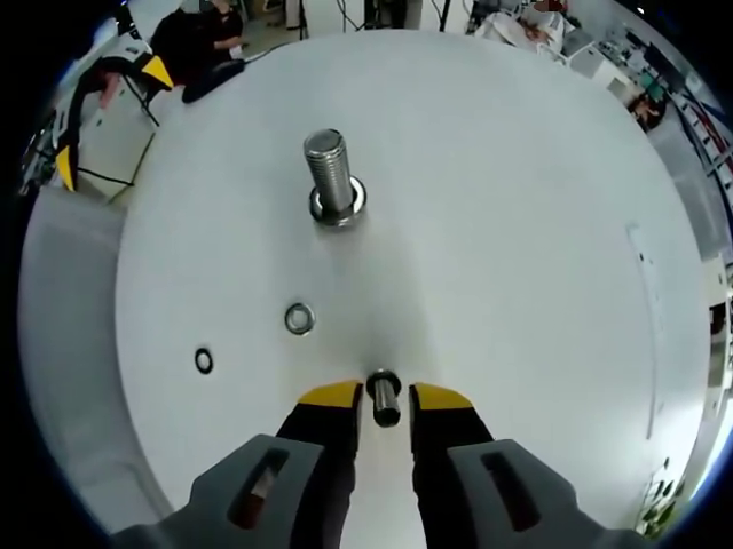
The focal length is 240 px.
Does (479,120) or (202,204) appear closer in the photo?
(202,204)

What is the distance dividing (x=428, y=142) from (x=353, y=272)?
128mm

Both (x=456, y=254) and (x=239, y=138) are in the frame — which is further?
(x=239, y=138)

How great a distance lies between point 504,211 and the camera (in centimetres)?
16.2

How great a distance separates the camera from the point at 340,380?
0.135m

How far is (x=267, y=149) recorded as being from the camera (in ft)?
0.581

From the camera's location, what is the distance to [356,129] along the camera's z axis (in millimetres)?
180

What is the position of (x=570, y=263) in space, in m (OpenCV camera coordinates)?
(0.162, -0.013, 0.152)

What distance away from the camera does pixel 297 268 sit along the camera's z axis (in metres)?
0.151

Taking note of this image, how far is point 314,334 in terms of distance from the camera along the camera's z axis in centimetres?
14.2

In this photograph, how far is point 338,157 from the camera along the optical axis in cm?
9.7

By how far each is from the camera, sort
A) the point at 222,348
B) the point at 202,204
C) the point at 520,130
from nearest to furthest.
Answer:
the point at 222,348 → the point at 202,204 → the point at 520,130

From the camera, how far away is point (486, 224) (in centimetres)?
15.9

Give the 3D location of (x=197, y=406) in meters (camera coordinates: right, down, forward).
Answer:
(-0.132, 0.095, 0.127)

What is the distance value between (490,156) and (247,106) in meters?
0.262

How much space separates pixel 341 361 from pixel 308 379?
0.078 ft

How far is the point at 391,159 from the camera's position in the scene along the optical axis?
0.172 metres

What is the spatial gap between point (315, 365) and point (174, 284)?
0.449 ft

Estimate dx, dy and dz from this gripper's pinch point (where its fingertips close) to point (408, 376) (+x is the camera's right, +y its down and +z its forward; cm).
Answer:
(1.6, -0.4, 1.0)

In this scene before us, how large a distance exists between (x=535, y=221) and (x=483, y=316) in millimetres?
93

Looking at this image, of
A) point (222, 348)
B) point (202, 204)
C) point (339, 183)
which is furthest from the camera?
point (202, 204)

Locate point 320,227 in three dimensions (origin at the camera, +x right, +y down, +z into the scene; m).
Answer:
(-0.036, -0.036, 0.158)

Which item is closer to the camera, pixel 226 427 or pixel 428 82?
pixel 226 427

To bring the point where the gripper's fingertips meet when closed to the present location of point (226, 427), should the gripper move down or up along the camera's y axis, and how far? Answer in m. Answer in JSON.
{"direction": "down", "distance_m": 0.043}

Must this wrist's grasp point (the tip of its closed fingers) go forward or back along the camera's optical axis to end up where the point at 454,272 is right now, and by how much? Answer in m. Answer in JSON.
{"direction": "forward", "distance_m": 0.025}

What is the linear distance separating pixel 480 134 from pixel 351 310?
0.195 metres

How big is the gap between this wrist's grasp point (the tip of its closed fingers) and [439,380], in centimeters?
3.6
